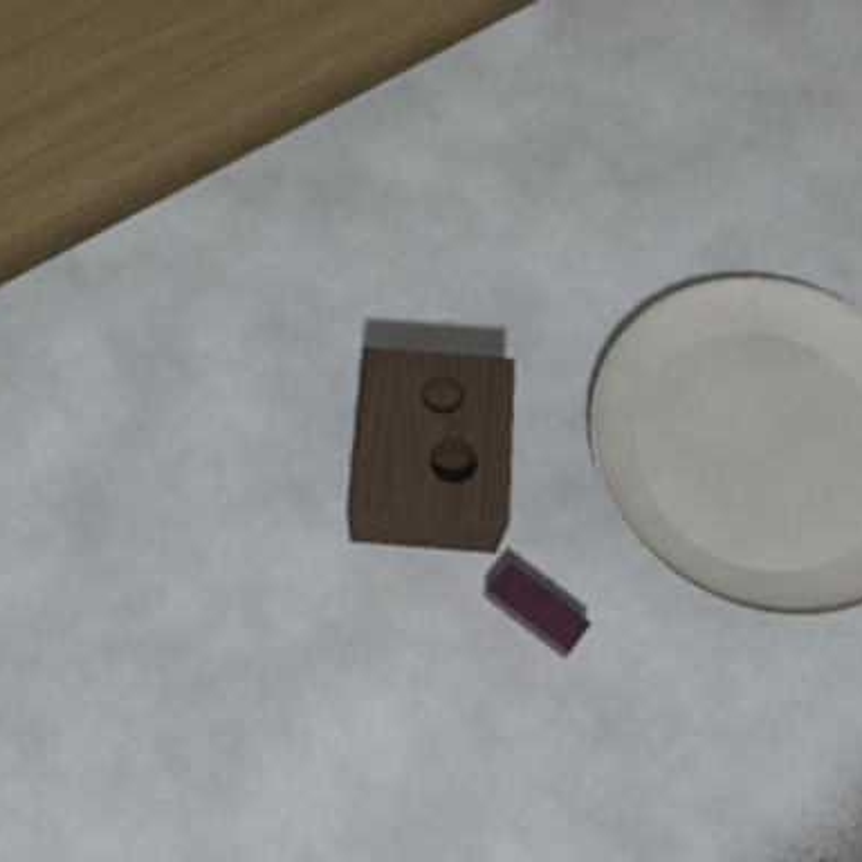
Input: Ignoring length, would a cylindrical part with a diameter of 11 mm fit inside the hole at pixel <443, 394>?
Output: Yep.
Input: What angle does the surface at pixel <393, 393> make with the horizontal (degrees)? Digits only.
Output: 0
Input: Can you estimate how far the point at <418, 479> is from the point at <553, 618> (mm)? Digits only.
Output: 108
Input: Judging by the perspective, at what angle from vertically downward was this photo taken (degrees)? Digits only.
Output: 21
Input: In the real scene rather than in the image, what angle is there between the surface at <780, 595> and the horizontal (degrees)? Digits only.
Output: 24
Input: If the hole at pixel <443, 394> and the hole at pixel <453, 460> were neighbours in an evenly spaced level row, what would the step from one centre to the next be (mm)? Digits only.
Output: 38
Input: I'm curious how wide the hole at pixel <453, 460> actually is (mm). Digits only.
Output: 26
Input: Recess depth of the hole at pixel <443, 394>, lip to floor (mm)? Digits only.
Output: 12
